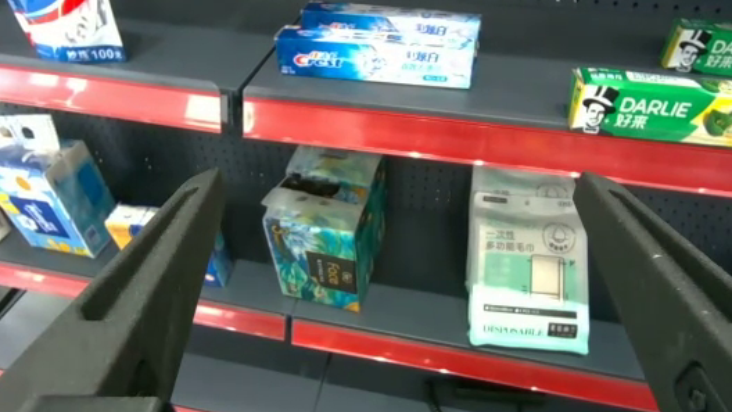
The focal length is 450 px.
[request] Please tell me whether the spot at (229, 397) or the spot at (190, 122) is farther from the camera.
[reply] the spot at (229, 397)
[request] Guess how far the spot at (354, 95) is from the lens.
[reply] approximately 443mm
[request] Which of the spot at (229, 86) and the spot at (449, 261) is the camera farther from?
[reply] the spot at (449, 261)
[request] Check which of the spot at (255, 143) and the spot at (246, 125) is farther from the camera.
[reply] the spot at (255, 143)
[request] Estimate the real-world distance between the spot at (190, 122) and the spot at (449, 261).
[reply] approximately 504mm
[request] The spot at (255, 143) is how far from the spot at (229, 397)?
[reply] approximately 544mm
